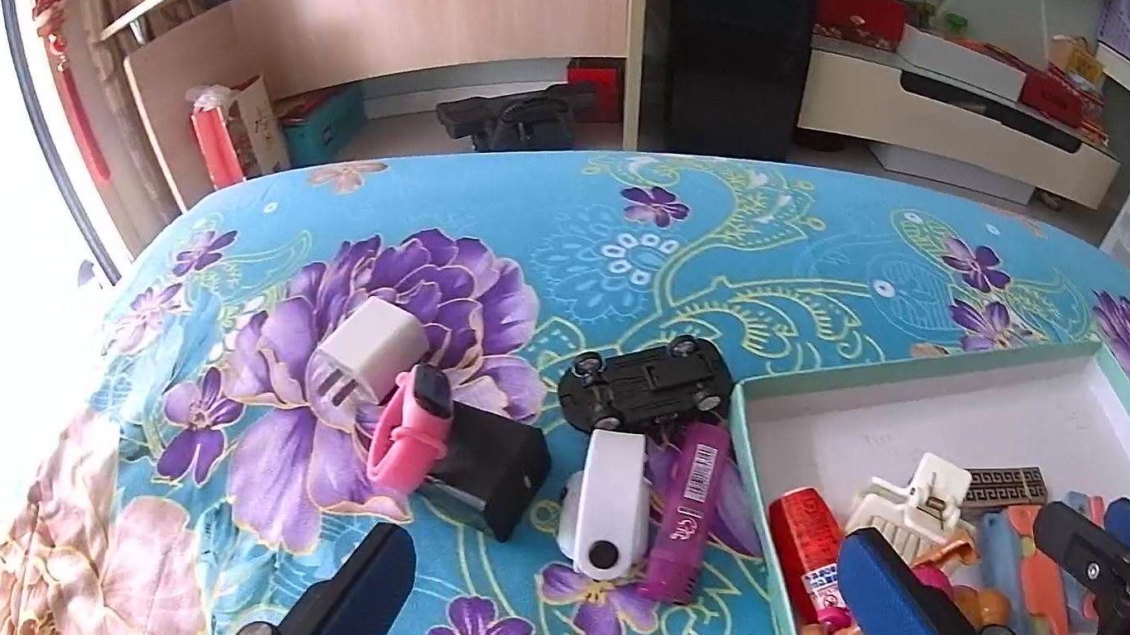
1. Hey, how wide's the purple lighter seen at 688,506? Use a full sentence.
The width of the purple lighter seen at 688,506 is 2.0 cm.
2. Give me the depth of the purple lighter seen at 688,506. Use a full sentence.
Relative to the camera, the purple lighter seen at 688,506 sits at a depth of 19.4 cm.
